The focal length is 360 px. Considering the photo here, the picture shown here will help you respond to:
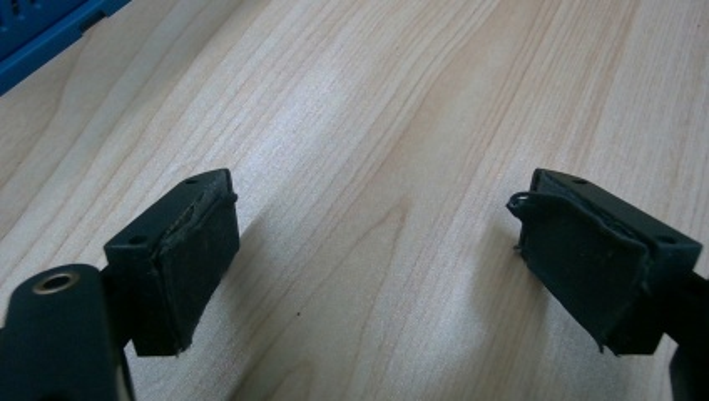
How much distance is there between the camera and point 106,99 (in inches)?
4.75

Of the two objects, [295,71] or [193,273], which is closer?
[193,273]

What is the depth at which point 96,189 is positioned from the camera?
0.107m

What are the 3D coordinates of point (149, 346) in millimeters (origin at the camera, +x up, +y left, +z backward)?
(-27, 37, -65)

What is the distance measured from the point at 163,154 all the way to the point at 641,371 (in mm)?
143

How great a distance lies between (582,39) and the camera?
0.133 meters

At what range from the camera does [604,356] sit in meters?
0.089

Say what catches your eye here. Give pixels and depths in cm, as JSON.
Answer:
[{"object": "blue rack", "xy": [40, 34], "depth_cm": 12.5}]

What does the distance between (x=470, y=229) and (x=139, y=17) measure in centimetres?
14.2

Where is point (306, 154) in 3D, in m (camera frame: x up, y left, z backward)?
(0.014, 0.015, -0.112)

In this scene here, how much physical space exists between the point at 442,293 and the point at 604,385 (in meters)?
0.043

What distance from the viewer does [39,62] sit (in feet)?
0.410

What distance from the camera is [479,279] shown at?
0.318ft

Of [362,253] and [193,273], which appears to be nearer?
[193,273]

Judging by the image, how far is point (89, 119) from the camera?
4.61 inches

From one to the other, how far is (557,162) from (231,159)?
0.101m

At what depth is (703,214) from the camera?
10.6 centimetres
